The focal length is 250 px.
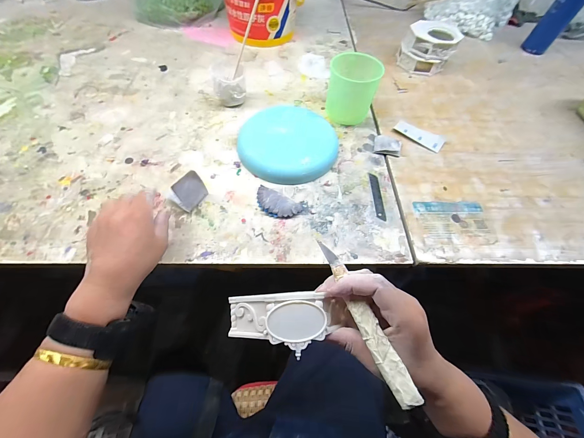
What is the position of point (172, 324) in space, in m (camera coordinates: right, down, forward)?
(-0.497, 0.442, 1.060)

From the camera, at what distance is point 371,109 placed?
1.795 ft

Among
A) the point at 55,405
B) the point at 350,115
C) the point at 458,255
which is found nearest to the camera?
the point at 55,405

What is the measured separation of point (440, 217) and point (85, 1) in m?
1.129

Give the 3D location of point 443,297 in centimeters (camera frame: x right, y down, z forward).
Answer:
(70.3, 36.6, 117.7)

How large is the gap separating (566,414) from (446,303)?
49.7 cm

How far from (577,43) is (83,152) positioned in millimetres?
1296

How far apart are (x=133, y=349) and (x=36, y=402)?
0.882 meters

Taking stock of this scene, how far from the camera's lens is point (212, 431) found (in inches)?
16.02

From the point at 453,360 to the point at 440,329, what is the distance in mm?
133

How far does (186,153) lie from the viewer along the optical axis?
465 mm

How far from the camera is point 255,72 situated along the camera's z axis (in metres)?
0.603

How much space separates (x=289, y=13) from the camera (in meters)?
0.636

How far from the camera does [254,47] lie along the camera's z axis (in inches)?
26.17

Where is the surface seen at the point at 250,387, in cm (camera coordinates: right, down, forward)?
(-8.6, 34.8, 52.3)

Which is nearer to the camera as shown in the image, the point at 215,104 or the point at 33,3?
the point at 215,104

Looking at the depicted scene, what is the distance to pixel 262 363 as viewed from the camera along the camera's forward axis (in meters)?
0.997

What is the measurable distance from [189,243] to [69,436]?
22.0cm

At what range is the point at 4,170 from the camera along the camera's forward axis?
16.85 inches

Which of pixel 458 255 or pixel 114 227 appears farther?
pixel 458 255

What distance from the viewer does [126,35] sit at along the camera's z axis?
675 millimetres

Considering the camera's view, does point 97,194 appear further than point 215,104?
No

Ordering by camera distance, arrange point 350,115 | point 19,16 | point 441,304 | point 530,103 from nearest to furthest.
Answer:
point 350,115 < point 530,103 < point 19,16 < point 441,304
